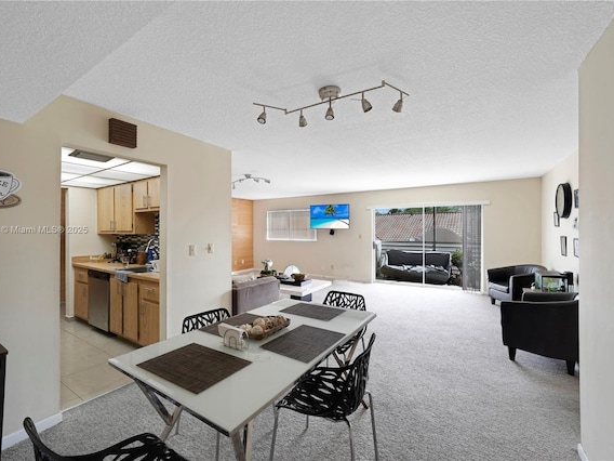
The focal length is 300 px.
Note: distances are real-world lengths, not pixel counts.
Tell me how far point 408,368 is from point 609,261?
75.3 inches

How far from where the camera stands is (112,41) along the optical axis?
115 centimetres

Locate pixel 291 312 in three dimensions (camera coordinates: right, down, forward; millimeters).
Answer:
(-124, 623, 2284)

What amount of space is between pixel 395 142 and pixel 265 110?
161cm

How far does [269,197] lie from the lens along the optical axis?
862 centimetres

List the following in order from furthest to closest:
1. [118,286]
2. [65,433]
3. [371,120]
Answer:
[118,286], [371,120], [65,433]

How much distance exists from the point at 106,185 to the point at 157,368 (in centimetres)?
396

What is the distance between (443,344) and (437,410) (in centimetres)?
144

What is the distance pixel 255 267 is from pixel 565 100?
322 inches

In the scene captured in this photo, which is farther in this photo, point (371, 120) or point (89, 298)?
point (89, 298)

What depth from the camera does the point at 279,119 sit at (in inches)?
103

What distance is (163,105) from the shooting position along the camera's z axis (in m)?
2.23

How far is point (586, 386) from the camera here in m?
1.70

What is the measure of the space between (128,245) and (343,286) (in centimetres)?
447

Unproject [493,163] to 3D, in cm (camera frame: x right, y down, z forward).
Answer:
(268, -96, 443)

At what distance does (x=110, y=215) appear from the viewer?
14.1 ft

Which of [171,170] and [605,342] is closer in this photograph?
[605,342]

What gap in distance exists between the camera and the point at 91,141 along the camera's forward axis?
7.15ft

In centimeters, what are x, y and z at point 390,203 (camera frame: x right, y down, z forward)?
(193, -62, 704)

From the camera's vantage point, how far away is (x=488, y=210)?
6.12 metres

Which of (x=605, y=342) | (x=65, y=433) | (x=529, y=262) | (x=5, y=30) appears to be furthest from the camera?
(x=529, y=262)

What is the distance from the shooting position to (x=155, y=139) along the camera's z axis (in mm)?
2638

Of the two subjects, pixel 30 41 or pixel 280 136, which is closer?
pixel 30 41
